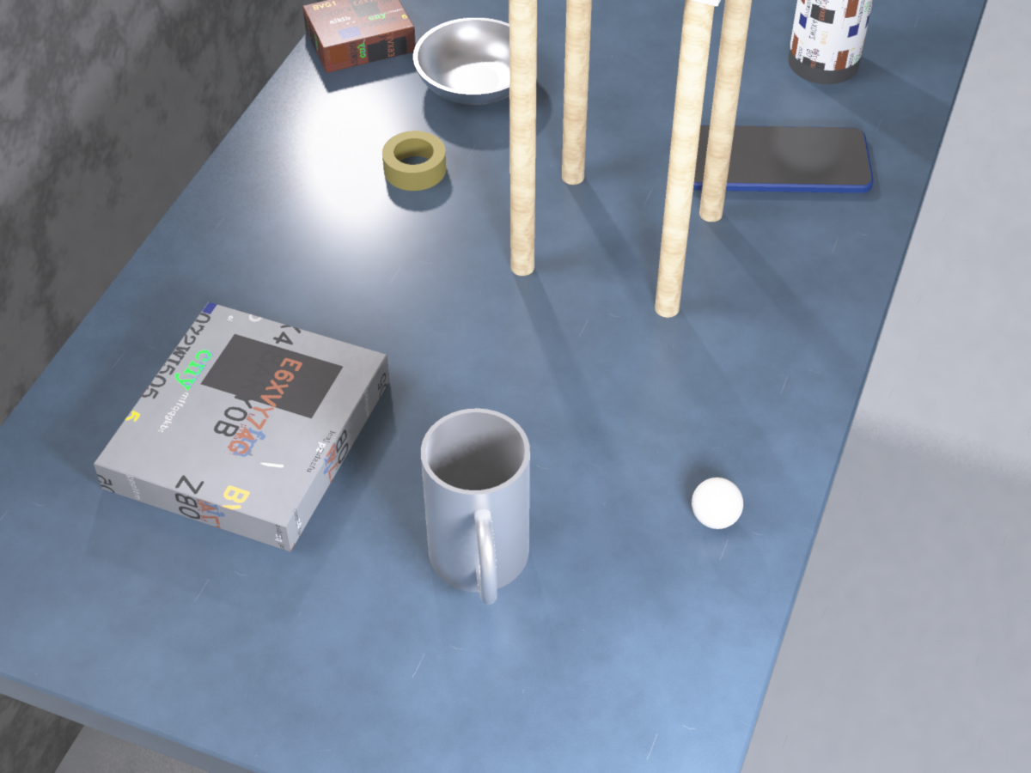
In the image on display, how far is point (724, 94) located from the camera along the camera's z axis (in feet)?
3.64

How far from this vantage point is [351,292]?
115.7 cm

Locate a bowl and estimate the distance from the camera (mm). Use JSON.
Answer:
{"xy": [466, 60], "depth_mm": 1329}

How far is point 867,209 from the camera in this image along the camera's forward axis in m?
1.21

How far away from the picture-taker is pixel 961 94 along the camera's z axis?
2.53 metres

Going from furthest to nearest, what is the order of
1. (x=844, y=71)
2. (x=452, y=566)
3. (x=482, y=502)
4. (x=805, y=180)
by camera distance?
(x=844, y=71), (x=805, y=180), (x=452, y=566), (x=482, y=502)

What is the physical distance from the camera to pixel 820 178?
48.24 inches

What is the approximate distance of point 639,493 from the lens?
1.04m

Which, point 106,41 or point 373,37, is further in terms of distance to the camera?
point 106,41

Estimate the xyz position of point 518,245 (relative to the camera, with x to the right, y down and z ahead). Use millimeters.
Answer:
(2, -105, 1144)

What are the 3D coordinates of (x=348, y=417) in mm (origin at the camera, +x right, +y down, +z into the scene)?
(-113, 21, 1041)

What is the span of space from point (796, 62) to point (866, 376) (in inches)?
13.45

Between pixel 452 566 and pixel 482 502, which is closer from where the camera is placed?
pixel 482 502

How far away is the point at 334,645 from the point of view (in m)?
0.96

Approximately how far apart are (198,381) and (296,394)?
0.228ft

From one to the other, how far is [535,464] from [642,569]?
0.359 ft

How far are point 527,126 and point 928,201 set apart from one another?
1.45 m

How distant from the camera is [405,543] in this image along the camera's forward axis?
101.0 cm
